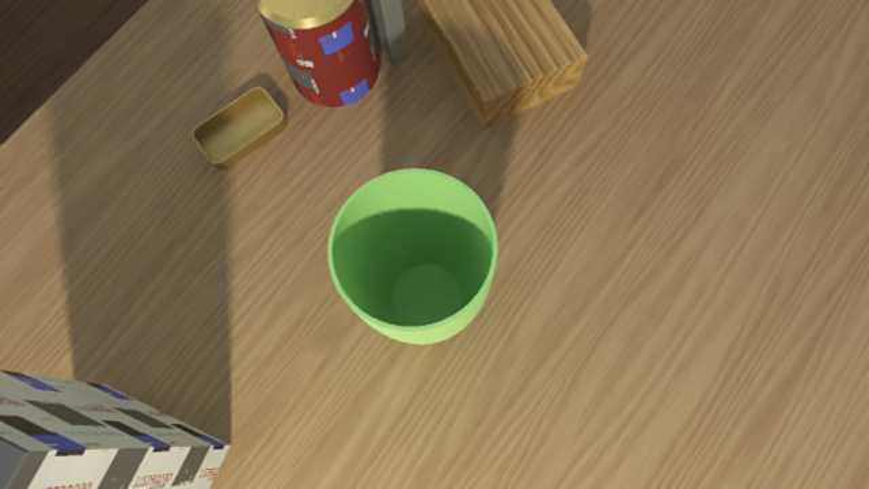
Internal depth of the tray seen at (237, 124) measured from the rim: 1.1 centimetres
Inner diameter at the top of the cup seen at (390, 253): 8.7 centimetres
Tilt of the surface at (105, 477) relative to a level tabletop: 90 degrees
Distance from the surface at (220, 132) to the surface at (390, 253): 18.9 centimetres
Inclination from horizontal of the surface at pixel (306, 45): 90 degrees
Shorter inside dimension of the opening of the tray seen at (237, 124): 3.7 centimetres
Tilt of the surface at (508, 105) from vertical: 0 degrees
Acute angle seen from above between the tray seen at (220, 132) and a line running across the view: 38 degrees
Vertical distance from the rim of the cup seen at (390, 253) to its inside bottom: 12.8 centimetres
